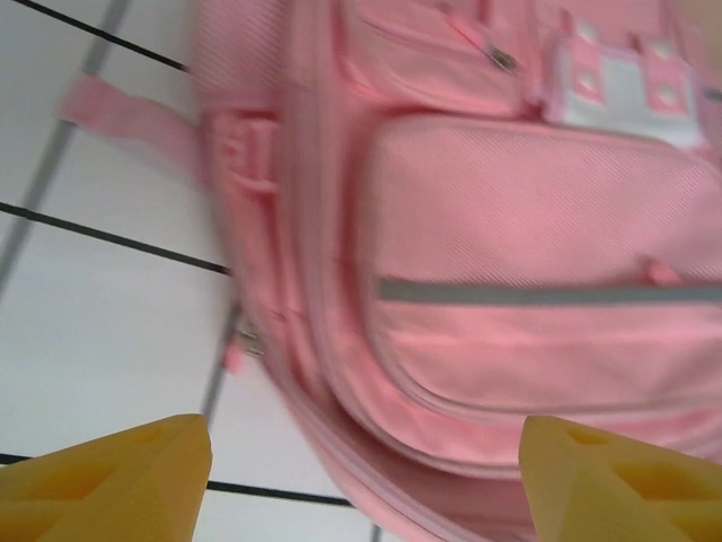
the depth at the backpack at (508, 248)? Looks like 212 mm.
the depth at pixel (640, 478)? Looks like 71 mm.
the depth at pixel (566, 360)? Looks like 207 mm.
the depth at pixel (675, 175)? Looks like 249 mm.
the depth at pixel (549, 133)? Looks like 234 mm.
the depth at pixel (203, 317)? Looks like 218 mm.
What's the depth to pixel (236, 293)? Maybe 226 mm.
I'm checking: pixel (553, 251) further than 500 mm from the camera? no
